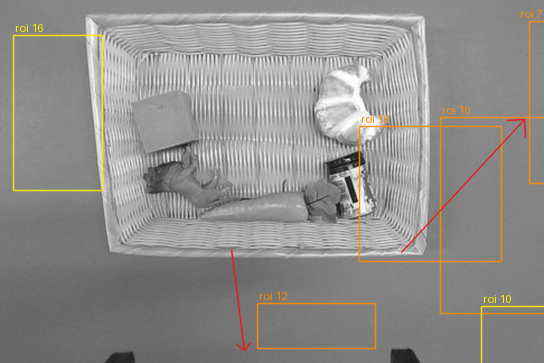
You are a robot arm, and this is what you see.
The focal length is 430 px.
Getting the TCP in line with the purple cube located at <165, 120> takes 5.3 inches left and 4.4 inches up.
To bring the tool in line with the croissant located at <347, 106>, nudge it right.
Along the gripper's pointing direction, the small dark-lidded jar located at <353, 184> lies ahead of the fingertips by 14.9 inches.
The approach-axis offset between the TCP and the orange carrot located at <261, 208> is 15.5 inches.
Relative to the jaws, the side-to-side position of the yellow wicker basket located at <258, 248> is 1.2 inches left.
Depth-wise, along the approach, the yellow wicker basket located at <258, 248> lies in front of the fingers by 14.4 inches.
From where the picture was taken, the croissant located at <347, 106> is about 20.6 inches away.
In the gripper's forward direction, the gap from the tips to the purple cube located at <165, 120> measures 14.0 inches.
